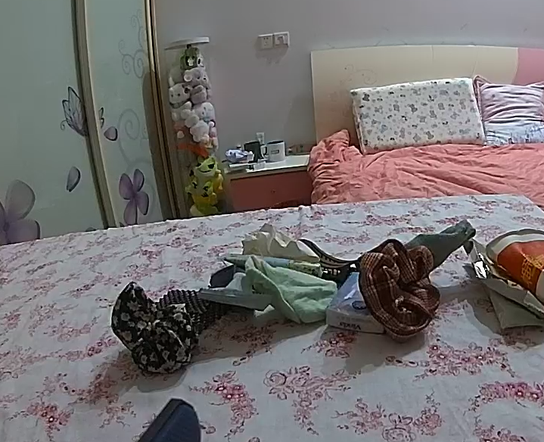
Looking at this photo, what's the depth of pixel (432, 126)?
About 221.4 cm.
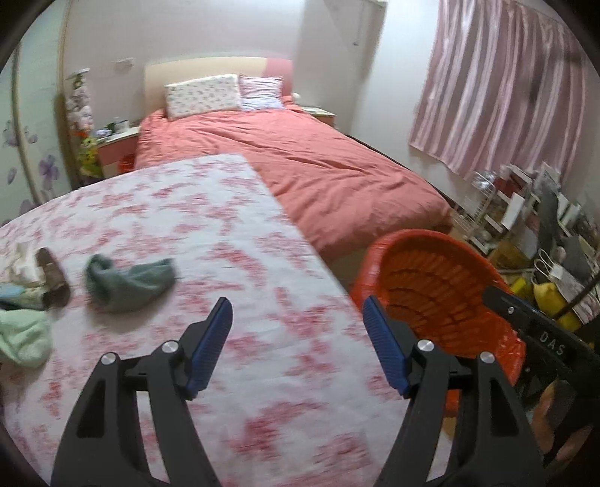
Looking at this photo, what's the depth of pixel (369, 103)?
About 246.1 cm.
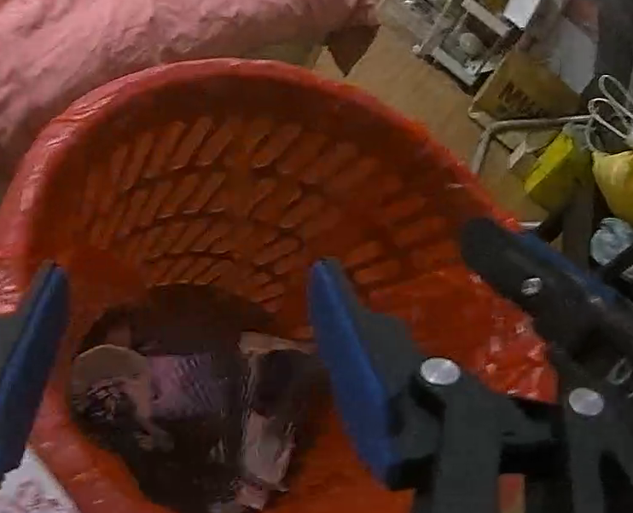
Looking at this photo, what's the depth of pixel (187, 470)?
About 34.8 cm.
